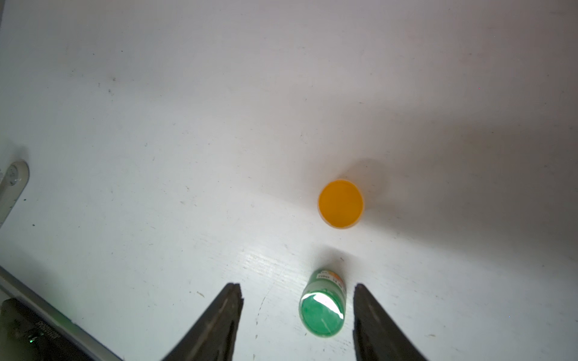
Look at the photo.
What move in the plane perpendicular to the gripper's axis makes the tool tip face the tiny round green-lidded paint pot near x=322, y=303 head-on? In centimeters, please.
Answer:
2.1cm right and 4.9cm down
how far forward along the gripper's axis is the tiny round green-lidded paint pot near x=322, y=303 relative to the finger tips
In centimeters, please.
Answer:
2.9cm
